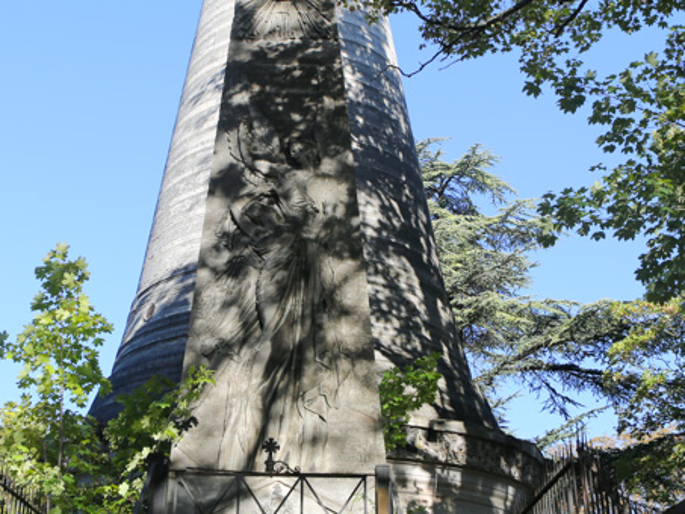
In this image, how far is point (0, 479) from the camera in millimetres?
13098

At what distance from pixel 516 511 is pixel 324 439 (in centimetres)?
538

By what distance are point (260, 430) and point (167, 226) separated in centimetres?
805

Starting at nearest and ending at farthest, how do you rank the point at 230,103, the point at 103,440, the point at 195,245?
the point at 230,103
the point at 103,440
the point at 195,245

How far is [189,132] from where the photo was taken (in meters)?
18.3

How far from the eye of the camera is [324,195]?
11084 millimetres

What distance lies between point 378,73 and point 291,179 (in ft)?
26.3

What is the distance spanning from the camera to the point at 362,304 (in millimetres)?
10628

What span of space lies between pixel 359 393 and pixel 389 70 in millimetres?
9948

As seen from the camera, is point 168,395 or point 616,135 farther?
point 616,135

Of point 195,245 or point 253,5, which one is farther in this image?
point 195,245

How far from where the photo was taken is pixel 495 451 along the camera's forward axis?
14309 millimetres

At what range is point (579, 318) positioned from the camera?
959 inches

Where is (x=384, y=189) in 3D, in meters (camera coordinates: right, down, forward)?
(0.66, -1.07, 16.95)

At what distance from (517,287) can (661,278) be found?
1152 cm

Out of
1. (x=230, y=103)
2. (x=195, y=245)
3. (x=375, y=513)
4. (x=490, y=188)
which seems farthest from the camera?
(x=490, y=188)

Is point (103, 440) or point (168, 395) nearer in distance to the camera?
point (168, 395)

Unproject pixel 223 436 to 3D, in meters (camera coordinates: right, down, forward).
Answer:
(-1.12, 1.66, 10.06)

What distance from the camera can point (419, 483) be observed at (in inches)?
528

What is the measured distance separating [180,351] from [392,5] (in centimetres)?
595

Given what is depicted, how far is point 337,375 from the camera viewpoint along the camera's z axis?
10365 mm

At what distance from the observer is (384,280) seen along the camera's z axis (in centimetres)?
1576

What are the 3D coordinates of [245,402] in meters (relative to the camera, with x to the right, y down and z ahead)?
(-0.92, 1.37, 10.19)
